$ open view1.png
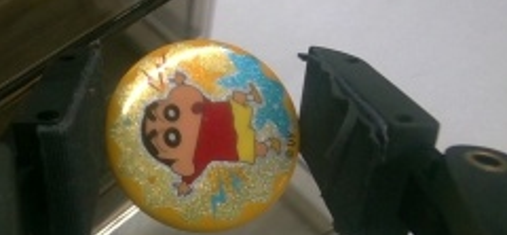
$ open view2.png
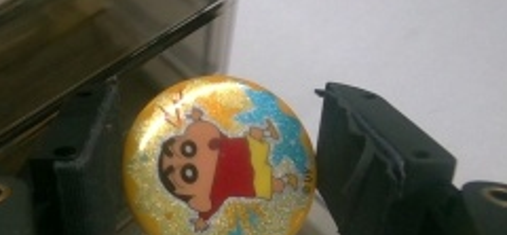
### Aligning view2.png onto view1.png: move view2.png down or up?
up

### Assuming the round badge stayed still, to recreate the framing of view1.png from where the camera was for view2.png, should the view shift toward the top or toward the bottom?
toward the bottom

